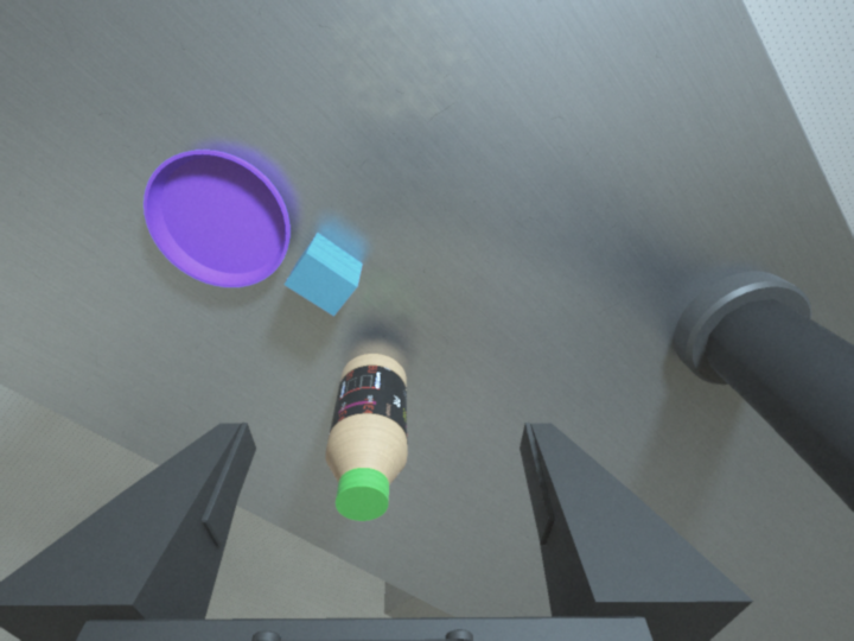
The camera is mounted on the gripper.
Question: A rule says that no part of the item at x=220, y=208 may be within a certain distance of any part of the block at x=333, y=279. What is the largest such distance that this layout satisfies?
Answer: around 0.8 cm

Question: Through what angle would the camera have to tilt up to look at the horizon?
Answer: around 60 deg

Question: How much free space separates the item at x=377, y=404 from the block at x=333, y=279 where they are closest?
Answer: around 5.6 cm

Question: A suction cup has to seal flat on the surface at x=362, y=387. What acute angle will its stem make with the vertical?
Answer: around 90 deg

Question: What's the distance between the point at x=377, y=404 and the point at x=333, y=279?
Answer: around 8.6 cm

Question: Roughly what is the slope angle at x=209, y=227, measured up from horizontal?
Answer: around 0 deg

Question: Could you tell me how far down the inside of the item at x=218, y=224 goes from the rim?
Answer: around 1.0 cm

